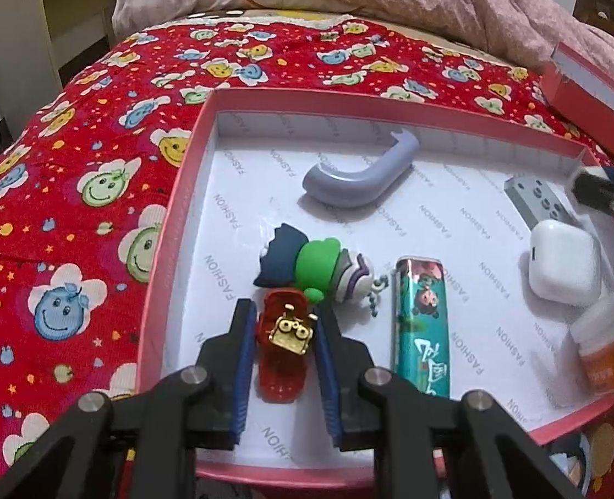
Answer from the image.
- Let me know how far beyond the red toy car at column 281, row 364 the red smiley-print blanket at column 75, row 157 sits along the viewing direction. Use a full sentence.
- Relative to the red toy car at column 281, row 364, the red smiley-print blanket at column 75, row 157 is further back by 5.4 cm.
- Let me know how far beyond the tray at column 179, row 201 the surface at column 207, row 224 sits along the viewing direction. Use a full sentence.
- Relative to the tray at column 179, row 201, the surface at column 207, row 224 is further back by 2.7 cm.
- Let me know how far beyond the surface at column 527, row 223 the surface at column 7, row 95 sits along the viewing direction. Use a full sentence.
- Relative to the surface at column 527, row 223, the surface at column 7, row 95 is further back by 61.8 cm.
